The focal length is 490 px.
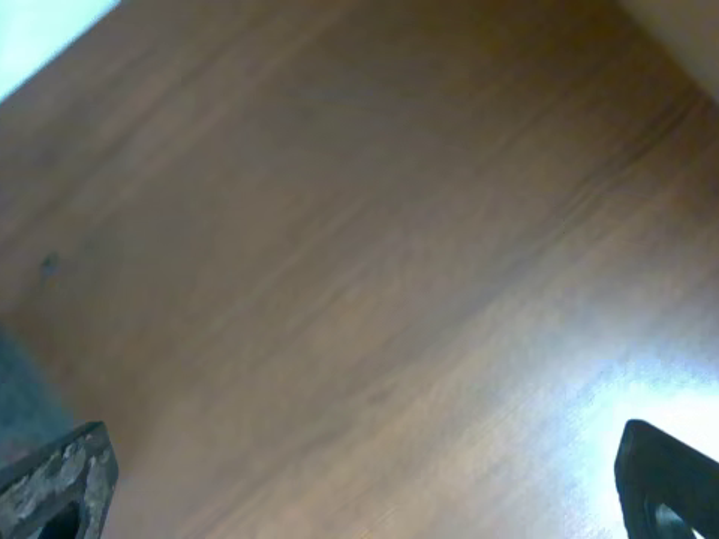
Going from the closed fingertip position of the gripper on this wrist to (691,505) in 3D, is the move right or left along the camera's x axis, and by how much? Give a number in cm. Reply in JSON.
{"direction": "right", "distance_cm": 4.9}

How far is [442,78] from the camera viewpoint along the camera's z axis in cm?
41.8

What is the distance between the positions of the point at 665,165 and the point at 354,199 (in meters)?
0.265

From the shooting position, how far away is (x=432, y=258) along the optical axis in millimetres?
406

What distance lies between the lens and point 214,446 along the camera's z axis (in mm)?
402

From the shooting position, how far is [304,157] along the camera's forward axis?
1.373 feet

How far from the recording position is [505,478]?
1.273ft

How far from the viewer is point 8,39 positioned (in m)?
0.394

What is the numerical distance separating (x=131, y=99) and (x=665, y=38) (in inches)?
18.42

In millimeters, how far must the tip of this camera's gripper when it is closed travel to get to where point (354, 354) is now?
310

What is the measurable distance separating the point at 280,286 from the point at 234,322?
49mm

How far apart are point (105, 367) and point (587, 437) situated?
40.3 centimetres

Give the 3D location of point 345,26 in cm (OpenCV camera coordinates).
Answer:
(-1.2, -21.5, 42.7)

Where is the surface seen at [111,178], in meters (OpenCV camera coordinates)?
(-0.216, -0.079, 0.425)

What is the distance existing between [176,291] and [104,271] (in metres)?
0.066

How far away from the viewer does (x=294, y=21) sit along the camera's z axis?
42.9cm

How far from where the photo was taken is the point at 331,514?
0.393 m

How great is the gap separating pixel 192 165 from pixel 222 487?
0.891 feet

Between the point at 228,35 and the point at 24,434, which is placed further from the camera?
the point at 228,35

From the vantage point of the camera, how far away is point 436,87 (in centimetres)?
41.8

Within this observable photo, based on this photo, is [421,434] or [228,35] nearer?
[421,434]

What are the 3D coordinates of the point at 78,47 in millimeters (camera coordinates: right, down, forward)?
(-252, -200, 437)

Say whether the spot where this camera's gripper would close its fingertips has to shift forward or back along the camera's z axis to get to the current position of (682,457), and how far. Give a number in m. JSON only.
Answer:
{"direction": "back", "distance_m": 0.019}

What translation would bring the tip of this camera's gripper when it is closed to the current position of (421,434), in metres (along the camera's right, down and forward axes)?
(0.049, 0.100, 0.299)
